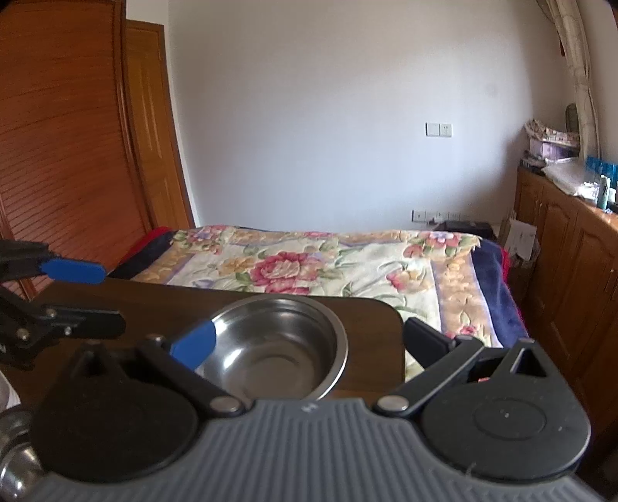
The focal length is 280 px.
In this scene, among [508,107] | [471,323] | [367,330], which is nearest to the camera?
[367,330]

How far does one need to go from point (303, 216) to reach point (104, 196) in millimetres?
1344

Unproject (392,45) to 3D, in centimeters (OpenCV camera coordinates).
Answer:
(47.8, -124.1, 131.6)

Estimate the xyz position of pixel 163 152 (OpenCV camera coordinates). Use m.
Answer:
(-1.077, -0.744, 1.796)

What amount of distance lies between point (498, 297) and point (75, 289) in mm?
1071

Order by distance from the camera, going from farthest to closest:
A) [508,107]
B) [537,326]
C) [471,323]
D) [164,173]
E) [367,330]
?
1. [164,173]
2. [508,107]
3. [537,326]
4. [471,323]
5. [367,330]

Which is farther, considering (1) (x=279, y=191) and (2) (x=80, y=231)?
(1) (x=279, y=191)

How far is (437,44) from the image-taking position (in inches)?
48.46

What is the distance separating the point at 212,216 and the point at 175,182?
433mm

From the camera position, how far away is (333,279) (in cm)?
95.7

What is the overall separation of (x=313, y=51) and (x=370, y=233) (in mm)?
1224

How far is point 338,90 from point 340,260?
113.4 cm

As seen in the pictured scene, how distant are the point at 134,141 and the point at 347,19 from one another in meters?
1.400

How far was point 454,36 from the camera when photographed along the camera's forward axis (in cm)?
116.6

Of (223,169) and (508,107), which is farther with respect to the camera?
(223,169)

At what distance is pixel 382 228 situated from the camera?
1886 millimetres

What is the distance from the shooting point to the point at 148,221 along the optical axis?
46.23 inches

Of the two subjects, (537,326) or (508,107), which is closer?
(537,326)

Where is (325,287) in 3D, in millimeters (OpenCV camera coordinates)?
(45, 108, 920)

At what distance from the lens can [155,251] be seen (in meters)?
1.116

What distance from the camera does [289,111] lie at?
1.687 meters

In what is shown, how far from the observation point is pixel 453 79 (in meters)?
1.308

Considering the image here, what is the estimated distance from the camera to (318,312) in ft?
0.654
